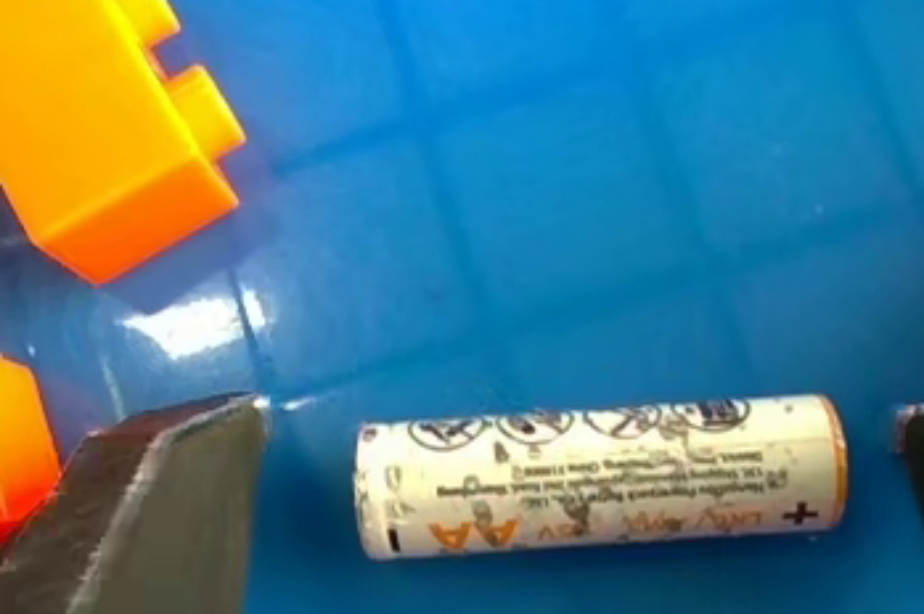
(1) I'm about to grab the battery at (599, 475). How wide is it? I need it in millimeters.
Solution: 14 mm
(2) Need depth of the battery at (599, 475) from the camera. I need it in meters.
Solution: 0.102 m
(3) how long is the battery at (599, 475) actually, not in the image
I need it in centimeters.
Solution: 4.9 cm
